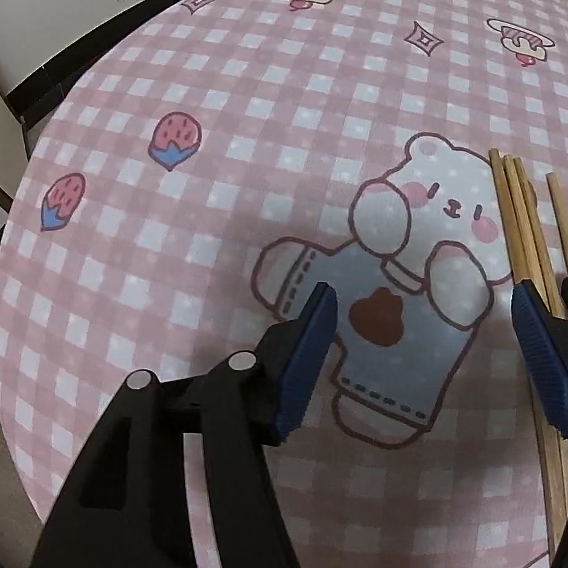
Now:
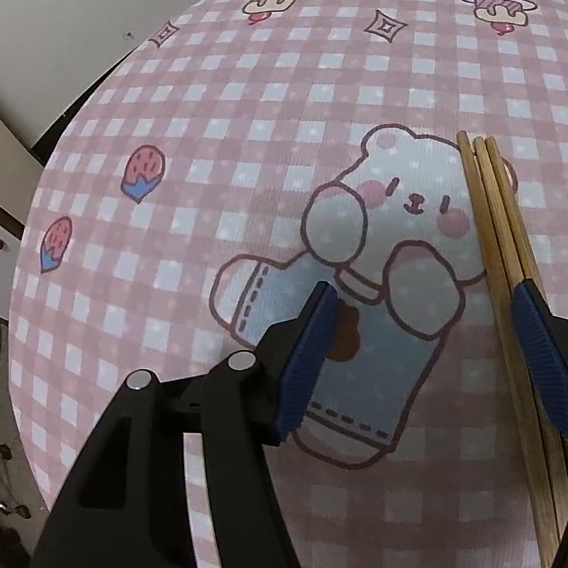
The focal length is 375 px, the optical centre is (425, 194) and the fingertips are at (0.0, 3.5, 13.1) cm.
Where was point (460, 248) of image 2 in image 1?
[490, 252]
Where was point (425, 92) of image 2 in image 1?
[460, 108]
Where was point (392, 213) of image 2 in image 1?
[433, 214]
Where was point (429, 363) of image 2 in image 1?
[463, 351]
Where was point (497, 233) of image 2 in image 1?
[523, 242]
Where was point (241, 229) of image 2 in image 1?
[286, 211]
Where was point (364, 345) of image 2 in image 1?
[407, 332]
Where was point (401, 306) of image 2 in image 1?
[440, 298]
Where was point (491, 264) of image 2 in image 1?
[517, 268]
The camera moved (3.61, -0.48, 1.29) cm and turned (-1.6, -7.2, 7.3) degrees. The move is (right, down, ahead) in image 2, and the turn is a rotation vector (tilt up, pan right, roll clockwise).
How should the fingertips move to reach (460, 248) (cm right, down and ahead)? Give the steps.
Same point in image 1: (490, 252)
Lens distortion: small
Corrected for the turn = (490, 252) rotated by (1.6, 7.2, -7.3) degrees = (546, 231)
Disparity in x = 546 - 460 = 86 px
Pixels from centre = 546 - 425 = 121 px
Depth = (focal length * move right - pixels from centre * move ahead) / disparity = (375 * 3.61 - 121 * 1.29) / 86 = (1353.75 - 156.09) / 86 = 1197.66 / 86 = 13.9 cm
Right of the camera = (x - centre x) * depth / focal length = (460 - 425) * 13.9 / 375 = 1.3 cm
Down from the camera = (y - centre y) * depth / focal length = (248 - 194) * 13.9 / 375 = 2.0 cm
Offset = (right, down, depth) - fingertips = (1.3, 2.0, 13.9) - (0.0, 3.5, 13.1) = (1.3, -1.5, 0.8) cm
Is that point where the fingertips would close? maybe
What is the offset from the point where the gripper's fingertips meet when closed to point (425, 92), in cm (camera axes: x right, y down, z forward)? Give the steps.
Same point in image 1: (460, 108)
Lens distortion: small
Corrected for the turn = (460, 108) rotated by (1.6, 7.2, -7.3) degrees = (496, 88)
Disparity in x = 496 - 425 = 71 px
Pixels from centre = 496 - 425 = 71 px
Depth = (focal length * move right - pixels from centre * move ahead) / disparity = (375 * 3.61 - 71 * 1.29) / 71 = (1353.75 - 91.59) / 71 = 1262.16 / 71 = 17.8 cm
Right of the camera = (x - centre x) * depth / focal length = (425 - 425) * 17.8 / 375 = 0.0 cm
Down from the camera = (y - centre y) * depth / focal length = (92 - 194) * 17.8 / 375 = -4.8 cm
Offset = (right, down, depth) - fingertips = (0.0, -4.8, 17.8) - (0.0, 3.5, 13.1) = (0.0, -8.3, 4.7) cm
Is that point where the fingertips would close? no
